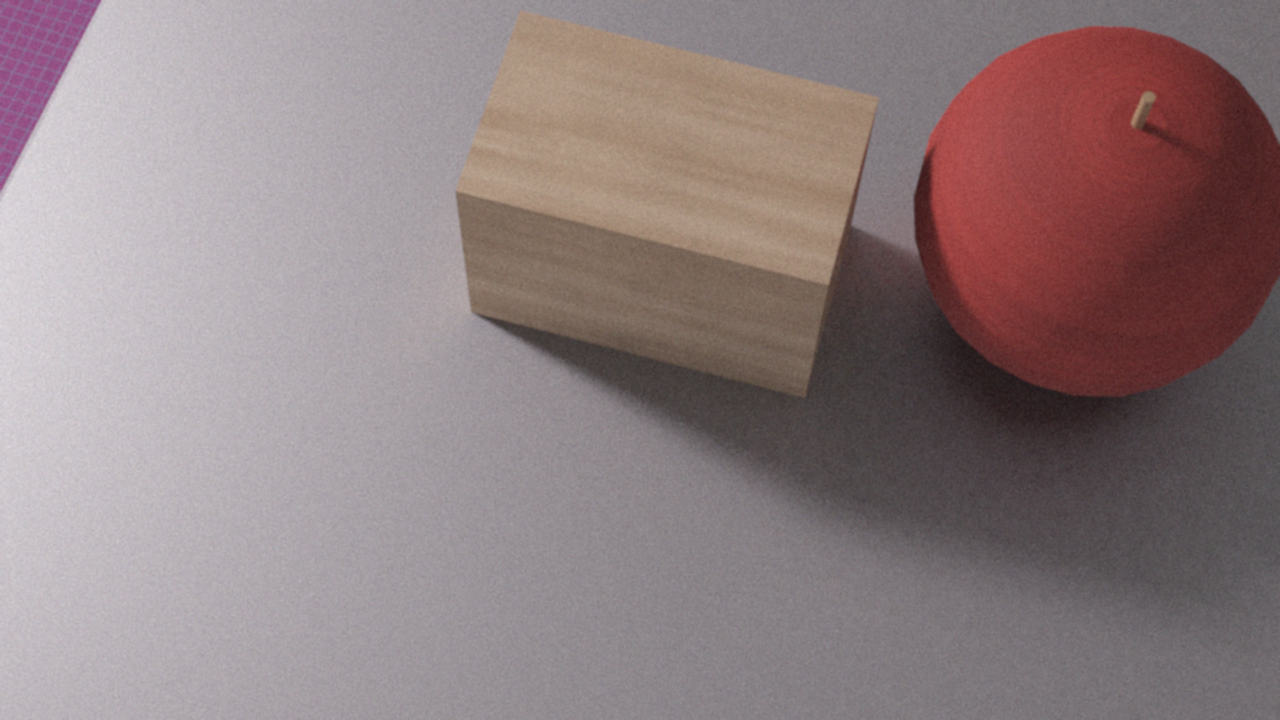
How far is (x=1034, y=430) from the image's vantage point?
0.490 m

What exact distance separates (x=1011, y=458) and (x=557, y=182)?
4.86 inches

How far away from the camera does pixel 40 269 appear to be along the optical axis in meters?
0.504

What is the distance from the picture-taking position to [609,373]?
19.48 inches

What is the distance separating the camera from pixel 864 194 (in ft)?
1.691

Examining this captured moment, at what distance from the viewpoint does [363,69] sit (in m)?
0.528

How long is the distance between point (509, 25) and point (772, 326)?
0.120 m

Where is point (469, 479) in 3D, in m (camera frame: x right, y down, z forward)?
(-0.038, 0.027, 0.483)

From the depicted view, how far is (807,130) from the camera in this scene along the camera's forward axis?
45.6cm

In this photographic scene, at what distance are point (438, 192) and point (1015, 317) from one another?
0.479ft

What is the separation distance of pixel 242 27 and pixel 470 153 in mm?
109

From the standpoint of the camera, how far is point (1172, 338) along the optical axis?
1.458 ft

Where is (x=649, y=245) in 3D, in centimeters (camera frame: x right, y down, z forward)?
(0.2, -2.4, 44.7)

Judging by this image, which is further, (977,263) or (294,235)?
(294,235)

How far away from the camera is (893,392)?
0.494m

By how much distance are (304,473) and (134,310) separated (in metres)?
0.058

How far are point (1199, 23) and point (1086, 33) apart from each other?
0.091 m

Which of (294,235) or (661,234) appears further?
(294,235)

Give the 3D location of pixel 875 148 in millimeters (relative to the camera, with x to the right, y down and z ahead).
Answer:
(57, -51, 521)

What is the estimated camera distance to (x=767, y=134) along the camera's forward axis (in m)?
0.456
